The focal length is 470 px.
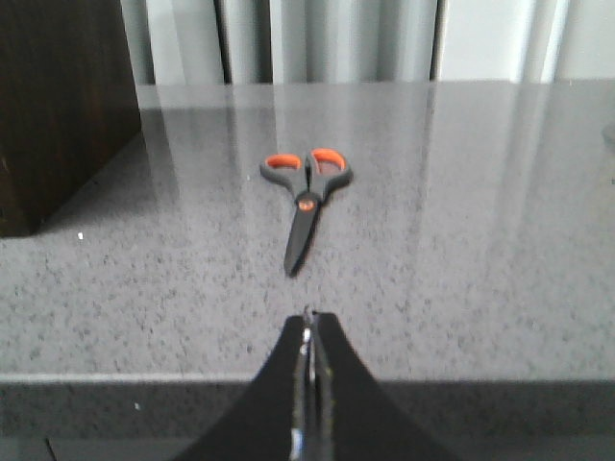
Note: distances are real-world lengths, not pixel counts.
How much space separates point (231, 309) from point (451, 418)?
11.8 centimetres

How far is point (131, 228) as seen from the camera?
0.33 m

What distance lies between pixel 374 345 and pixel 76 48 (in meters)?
0.33

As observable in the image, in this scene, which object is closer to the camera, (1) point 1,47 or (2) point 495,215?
(1) point 1,47

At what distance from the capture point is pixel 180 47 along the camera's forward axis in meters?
0.73

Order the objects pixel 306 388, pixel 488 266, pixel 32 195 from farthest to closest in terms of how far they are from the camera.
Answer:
pixel 32 195
pixel 488 266
pixel 306 388

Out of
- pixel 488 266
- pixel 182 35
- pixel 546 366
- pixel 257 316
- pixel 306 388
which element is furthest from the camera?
pixel 182 35

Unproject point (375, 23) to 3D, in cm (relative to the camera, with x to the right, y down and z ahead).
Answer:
(9.8, -30.1, 72.3)

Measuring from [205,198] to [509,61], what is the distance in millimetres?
572

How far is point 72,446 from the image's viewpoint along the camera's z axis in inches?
8.79

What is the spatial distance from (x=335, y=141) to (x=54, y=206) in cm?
27.0

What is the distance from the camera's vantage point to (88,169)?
400 mm

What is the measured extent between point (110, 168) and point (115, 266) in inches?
6.83

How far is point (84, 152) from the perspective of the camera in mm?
391

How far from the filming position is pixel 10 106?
0.978 ft

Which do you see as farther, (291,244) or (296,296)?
(291,244)

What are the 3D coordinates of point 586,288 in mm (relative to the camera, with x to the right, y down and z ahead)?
(151, 37, 261)

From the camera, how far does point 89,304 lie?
0.25m

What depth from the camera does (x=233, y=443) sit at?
0.215ft

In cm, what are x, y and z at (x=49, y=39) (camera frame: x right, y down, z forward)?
(-18.6, -12.9, 33.8)

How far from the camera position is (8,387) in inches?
8.18

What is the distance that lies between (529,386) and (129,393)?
0.17m
